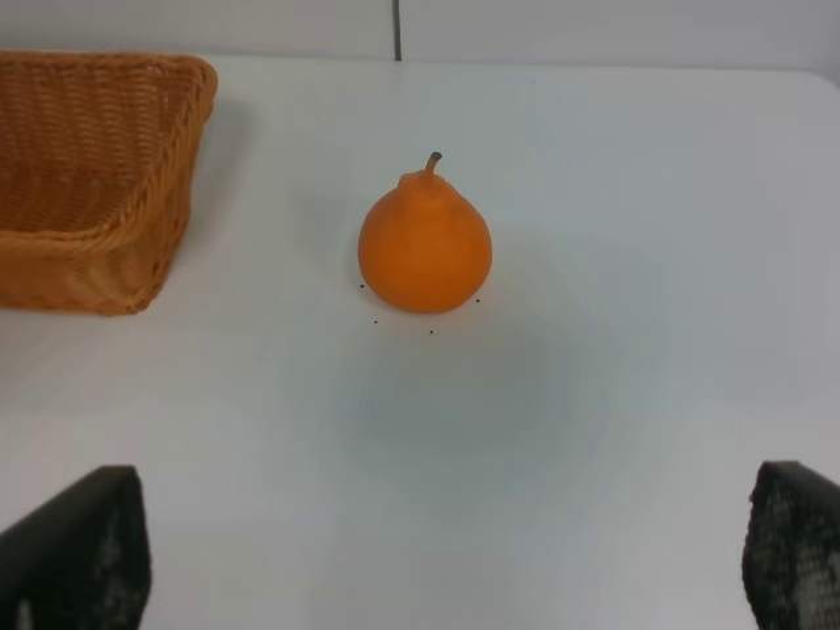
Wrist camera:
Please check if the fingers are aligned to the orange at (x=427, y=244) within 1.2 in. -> no
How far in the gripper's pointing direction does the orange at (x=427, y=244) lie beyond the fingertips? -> around 345 mm
